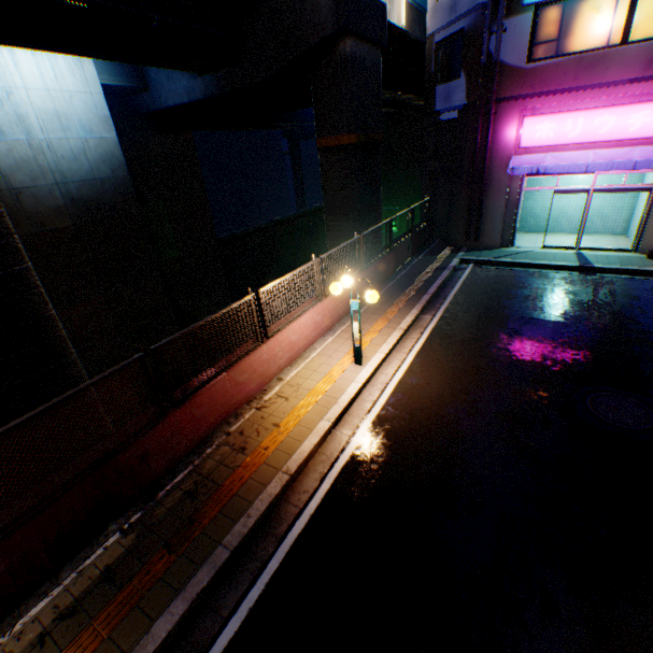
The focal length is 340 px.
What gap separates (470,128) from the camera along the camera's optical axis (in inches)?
563

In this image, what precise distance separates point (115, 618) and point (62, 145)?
15579mm

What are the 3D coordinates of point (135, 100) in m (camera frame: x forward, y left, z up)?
(16.15, 8.91, 10.50)

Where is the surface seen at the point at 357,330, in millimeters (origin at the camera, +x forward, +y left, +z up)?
(7977, -730, -113)

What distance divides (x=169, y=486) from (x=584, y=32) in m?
18.3

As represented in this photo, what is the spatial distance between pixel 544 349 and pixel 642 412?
2451 millimetres

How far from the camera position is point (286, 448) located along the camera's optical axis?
621 cm

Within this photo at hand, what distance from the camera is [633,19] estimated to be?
11390mm

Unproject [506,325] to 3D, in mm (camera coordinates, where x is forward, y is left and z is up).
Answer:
(9904, -5159, 14)

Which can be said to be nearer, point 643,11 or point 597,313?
point 597,313

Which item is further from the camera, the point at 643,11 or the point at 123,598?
the point at 643,11

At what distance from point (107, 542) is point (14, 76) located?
598 inches

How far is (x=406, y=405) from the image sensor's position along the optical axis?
727 centimetres

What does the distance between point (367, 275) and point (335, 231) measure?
145 inches

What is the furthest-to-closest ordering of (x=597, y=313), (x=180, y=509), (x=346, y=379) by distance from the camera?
(x=597, y=313)
(x=346, y=379)
(x=180, y=509)

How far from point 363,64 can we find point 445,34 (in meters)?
5.17

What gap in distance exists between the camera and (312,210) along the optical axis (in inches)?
1225

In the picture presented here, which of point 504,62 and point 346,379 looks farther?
point 504,62

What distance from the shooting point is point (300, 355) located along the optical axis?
895 cm

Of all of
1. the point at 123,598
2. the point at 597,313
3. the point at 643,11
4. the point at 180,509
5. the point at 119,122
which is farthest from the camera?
the point at 119,122

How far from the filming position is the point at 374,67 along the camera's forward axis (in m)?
13.1

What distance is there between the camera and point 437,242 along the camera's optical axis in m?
17.7

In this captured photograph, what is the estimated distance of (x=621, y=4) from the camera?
11379mm
